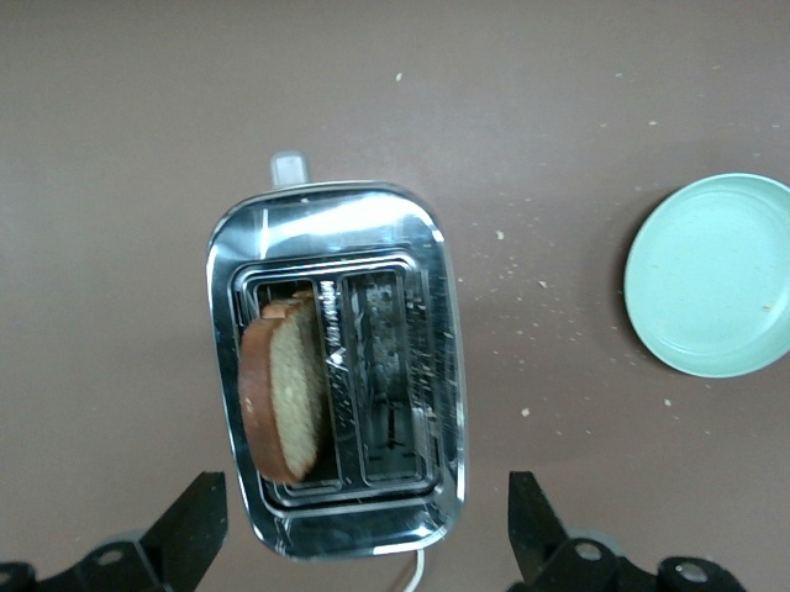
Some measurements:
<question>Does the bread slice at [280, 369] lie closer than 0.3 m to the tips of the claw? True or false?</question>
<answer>True</answer>
